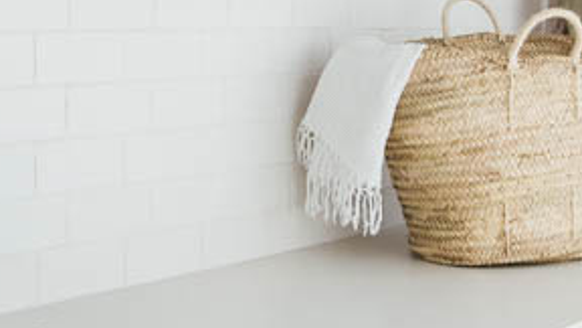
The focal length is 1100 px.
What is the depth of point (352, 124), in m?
1.802
